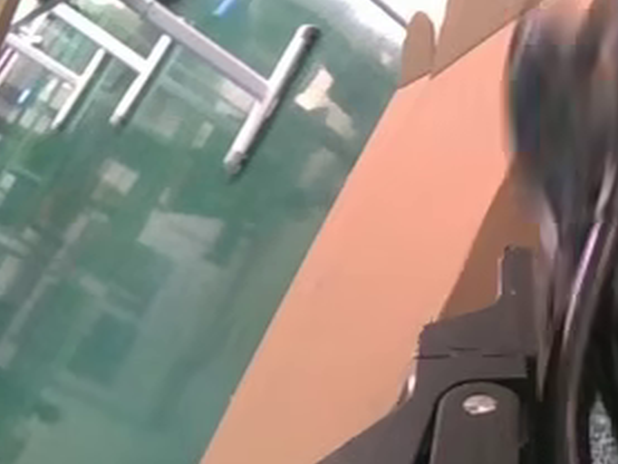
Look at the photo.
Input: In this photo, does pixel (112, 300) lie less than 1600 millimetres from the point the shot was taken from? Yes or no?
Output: No.
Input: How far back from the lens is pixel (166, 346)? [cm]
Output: 284.9 centimetres.
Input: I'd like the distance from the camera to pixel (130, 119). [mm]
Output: 4412 millimetres.
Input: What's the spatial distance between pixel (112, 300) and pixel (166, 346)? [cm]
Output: 66.1 centimetres.
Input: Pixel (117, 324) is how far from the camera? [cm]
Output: 328.3 centimetres.
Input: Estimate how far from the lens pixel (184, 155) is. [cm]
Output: 356.6 centimetres.
